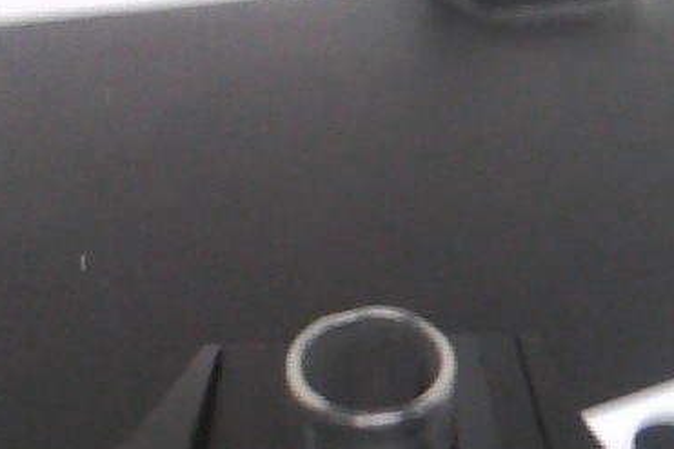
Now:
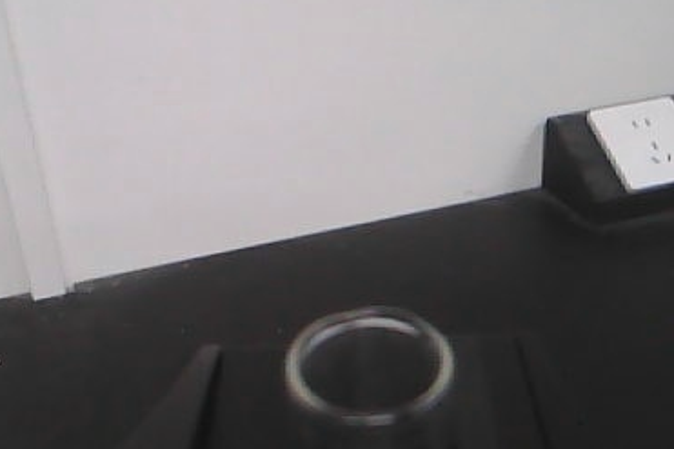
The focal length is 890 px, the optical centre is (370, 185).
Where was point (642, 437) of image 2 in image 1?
[541, 206]
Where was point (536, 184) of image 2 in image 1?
out of view
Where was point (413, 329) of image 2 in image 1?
on the gripper
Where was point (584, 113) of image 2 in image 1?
out of view
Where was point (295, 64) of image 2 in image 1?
out of view
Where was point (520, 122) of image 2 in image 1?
out of view
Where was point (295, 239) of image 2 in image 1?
[136, 9]
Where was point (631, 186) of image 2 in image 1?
out of view
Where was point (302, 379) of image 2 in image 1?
on the gripper
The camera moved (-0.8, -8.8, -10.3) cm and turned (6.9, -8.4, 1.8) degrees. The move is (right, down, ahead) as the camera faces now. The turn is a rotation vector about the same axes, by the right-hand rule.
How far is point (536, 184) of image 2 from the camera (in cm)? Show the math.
Same point in image 1: out of view, so can't triangulate
Depth ≈ 82.8 cm
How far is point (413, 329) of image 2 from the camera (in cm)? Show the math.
Same point in image 1: it moves with the camera, so can't triangulate
Depth ≈ 9.4 cm
